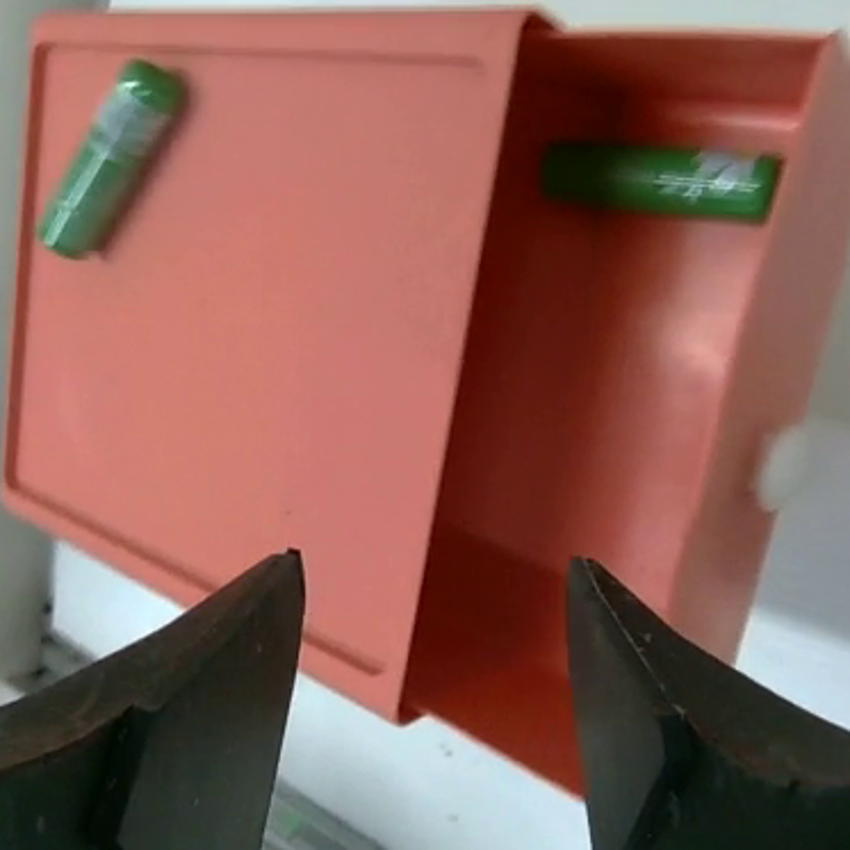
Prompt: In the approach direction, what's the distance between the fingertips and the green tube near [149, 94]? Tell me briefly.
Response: 6.9 in in the pointing direction.

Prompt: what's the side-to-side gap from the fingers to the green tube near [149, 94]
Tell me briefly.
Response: Roughly 3.6 in to the left for the green tube near [149, 94].

